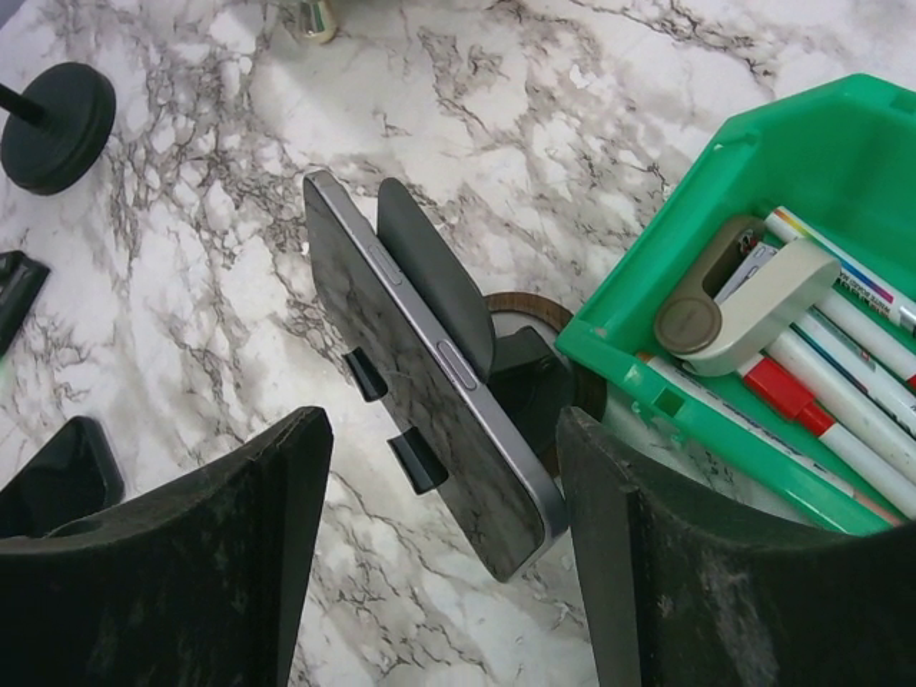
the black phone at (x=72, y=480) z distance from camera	34.8 cm
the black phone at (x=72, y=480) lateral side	left
